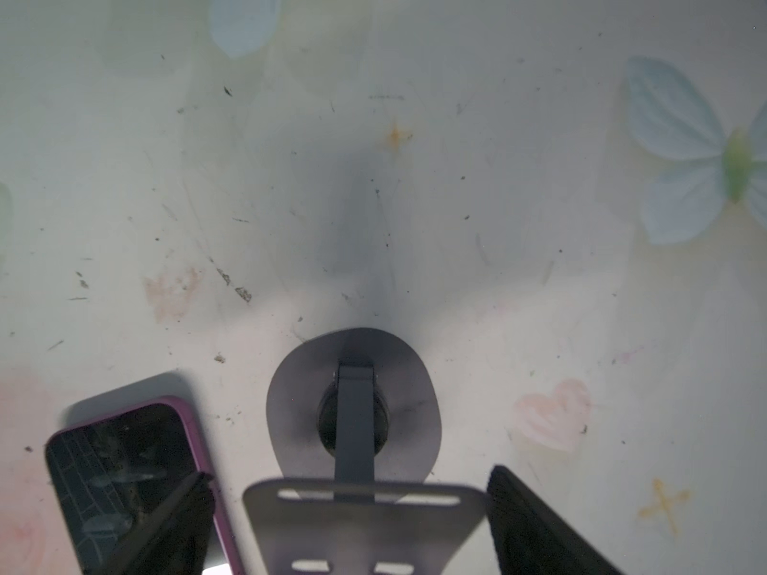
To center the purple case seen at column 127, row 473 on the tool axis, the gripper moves 4.0in to the left and 1.9in down.
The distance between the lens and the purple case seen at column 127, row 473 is 6.0in.
